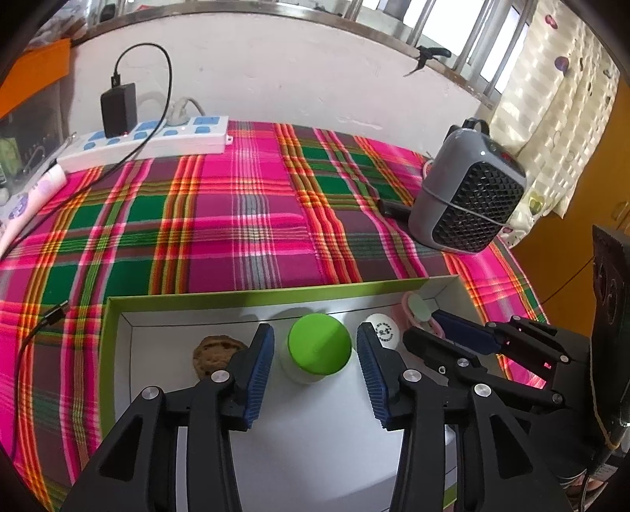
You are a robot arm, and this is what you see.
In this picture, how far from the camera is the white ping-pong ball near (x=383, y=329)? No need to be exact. About 6 inches.
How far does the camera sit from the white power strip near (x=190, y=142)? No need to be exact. Approximately 9 inches.
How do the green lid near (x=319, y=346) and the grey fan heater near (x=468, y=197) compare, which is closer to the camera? The green lid, by the look of it.
